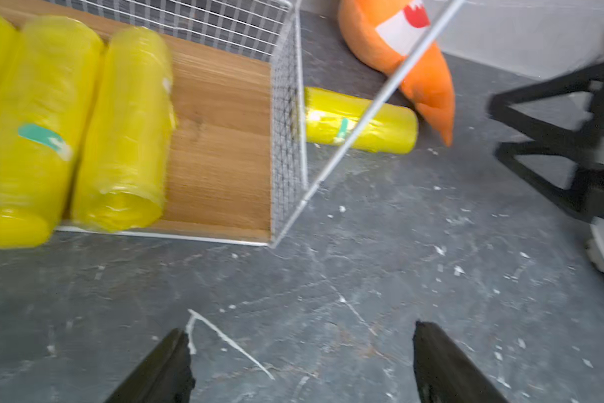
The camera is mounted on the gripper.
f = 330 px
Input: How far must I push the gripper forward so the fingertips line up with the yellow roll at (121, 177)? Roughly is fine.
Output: 10 centimetres
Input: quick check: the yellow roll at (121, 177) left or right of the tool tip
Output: left
